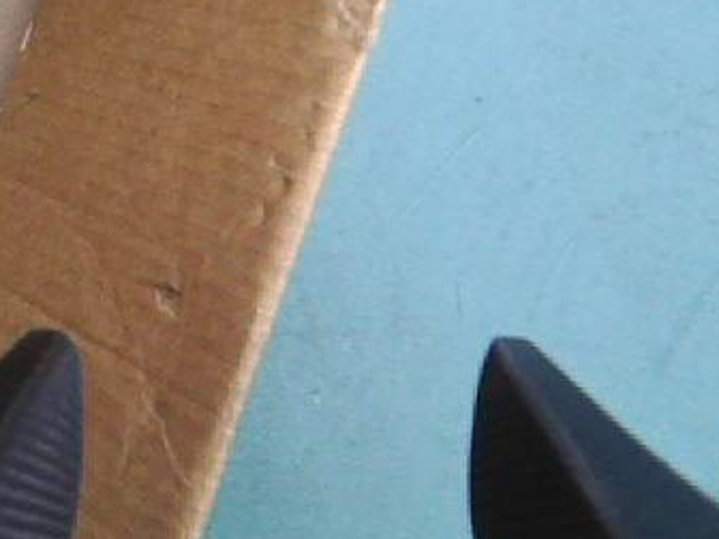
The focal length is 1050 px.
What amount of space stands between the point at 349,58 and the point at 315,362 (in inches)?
5.19

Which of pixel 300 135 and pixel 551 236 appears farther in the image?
pixel 551 236

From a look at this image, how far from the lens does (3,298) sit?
0.22 meters

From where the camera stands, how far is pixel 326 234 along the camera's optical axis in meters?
0.28

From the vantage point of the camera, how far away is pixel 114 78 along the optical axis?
208mm

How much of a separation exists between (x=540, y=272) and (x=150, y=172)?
0.14 metres

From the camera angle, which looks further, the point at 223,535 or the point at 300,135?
the point at 223,535

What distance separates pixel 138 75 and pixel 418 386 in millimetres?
129

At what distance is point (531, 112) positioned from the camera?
0.29 meters

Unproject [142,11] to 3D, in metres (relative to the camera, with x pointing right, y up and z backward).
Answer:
(-0.043, 0.052, -0.206)

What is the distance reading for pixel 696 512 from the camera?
90 mm

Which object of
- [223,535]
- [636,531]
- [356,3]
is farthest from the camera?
[223,535]

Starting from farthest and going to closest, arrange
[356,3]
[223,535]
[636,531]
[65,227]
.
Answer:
[223,535] > [65,227] > [356,3] > [636,531]

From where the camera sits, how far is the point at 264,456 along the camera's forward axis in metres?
0.28

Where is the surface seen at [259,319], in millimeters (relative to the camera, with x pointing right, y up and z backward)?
(-16, -8, -169)

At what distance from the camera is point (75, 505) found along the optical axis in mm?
120

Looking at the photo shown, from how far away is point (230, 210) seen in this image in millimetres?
176

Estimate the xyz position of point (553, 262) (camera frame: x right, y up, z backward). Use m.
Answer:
(0.053, 0.003, -0.302)

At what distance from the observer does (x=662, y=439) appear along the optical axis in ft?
1.04

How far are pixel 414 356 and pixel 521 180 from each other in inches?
2.22

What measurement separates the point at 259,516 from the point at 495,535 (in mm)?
176

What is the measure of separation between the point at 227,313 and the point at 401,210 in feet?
0.40

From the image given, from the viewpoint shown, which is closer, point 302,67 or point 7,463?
point 7,463
